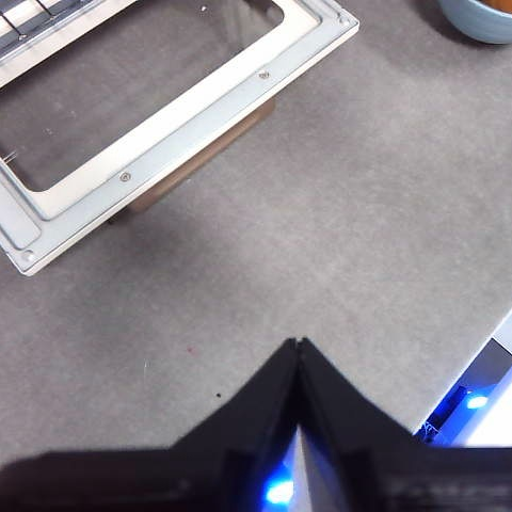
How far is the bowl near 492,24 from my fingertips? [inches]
14 in.
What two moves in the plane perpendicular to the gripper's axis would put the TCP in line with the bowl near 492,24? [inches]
6 in to the right / 4 in up.
